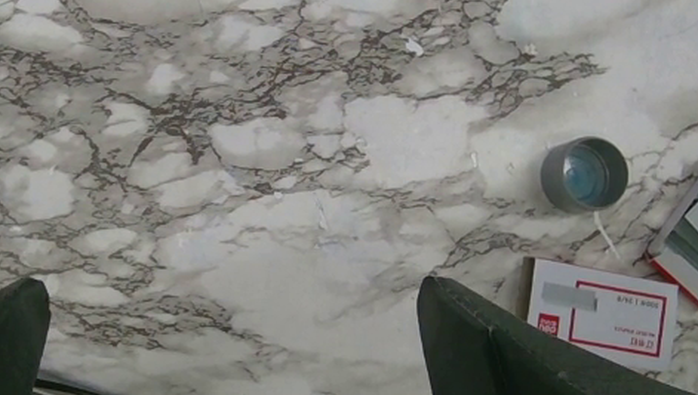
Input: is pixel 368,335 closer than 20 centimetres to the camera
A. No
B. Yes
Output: A
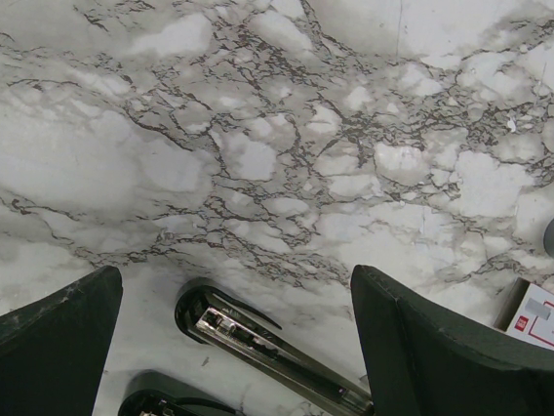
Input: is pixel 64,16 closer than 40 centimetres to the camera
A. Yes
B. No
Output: A
